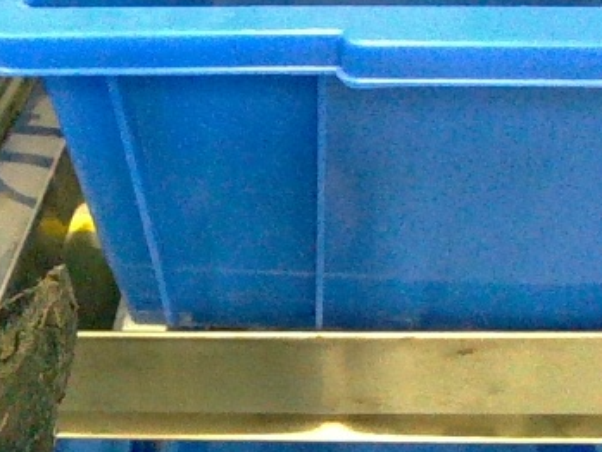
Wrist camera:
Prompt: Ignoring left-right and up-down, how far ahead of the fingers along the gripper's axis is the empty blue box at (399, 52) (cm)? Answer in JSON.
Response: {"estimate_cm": 10.1}

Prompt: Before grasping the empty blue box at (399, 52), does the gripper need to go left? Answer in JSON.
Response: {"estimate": false}

